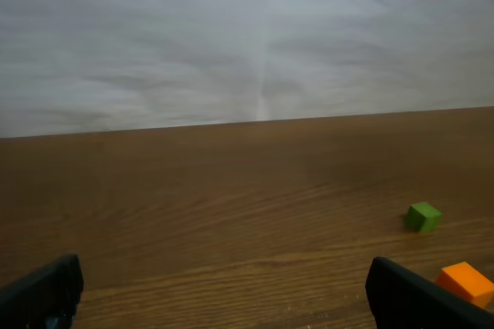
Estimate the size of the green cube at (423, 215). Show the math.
Real span ≈ 3.9 cm
Opposite edges: (416, 230), (429, 204)
Apparent span = √((429 − 416)² + (230 − 204)²) = 29 px
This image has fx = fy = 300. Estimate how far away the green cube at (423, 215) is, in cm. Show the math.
Distance = focal length × real span ÷ apparent span = 300 × 3.9 ÷ 29 = 40.3 cm
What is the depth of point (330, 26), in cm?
61.4
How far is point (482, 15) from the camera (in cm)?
68.9
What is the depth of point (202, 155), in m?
0.53
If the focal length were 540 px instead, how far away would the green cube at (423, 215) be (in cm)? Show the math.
Distance = focal length × real span ÷ apparent span = 540 × 3.9 ÷ 29 = 72.6 cm
